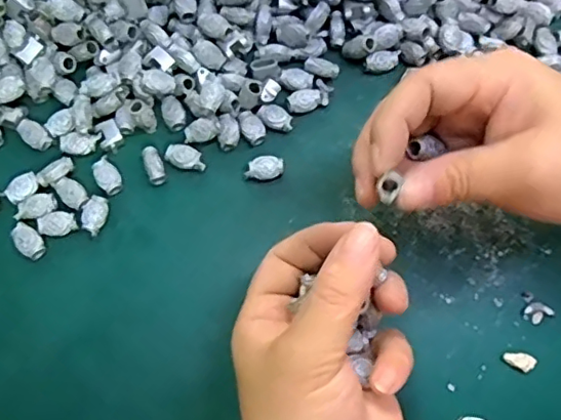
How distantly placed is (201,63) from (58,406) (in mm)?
194

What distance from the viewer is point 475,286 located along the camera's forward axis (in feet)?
1.025

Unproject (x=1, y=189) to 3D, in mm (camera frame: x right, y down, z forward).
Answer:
(-151, -11, 310)

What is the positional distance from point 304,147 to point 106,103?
112 mm

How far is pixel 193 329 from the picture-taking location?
0.298 meters

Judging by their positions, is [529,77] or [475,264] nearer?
[529,77]

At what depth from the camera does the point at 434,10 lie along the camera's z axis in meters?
0.343

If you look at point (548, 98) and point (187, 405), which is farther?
point (187, 405)

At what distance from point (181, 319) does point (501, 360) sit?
6.44 inches

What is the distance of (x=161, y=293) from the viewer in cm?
30.1

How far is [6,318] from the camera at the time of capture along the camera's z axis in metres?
0.292

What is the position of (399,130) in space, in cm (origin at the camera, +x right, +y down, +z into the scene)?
(4.8, -3.2, 23.8)

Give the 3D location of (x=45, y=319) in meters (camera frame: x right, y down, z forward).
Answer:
(-0.120, 0.056, 0.294)

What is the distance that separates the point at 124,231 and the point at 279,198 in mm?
85

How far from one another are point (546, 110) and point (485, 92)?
2.4 centimetres

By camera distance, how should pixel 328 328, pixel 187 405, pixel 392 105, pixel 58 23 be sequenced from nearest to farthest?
pixel 328 328 → pixel 392 105 → pixel 187 405 → pixel 58 23

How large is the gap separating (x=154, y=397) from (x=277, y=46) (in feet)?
0.660

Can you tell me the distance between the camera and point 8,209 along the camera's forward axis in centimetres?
30.3

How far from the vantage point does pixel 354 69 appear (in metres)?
0.342

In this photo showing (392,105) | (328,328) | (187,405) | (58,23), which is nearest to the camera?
(328,328)

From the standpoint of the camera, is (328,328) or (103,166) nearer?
(328,328)

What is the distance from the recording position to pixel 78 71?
12.89 inches

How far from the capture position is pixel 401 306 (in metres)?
0.240
